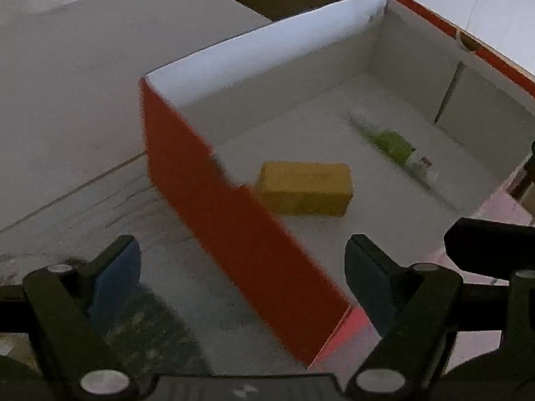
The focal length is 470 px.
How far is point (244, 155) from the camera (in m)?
0.415
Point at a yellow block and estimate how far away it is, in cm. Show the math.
Pixel: (291, 188)
Opposite edges: (303, 213), (305, 162)
Size in pixels = √((305 − 303)² + (213 − 162)²) = 51 px
Actual size ≈ 4.1 cm
Depth = focal length × actual size / size in pixels = 470 × 4.1 / 51 = 37.8 cm
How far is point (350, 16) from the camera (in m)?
0.432
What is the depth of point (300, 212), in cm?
36.8
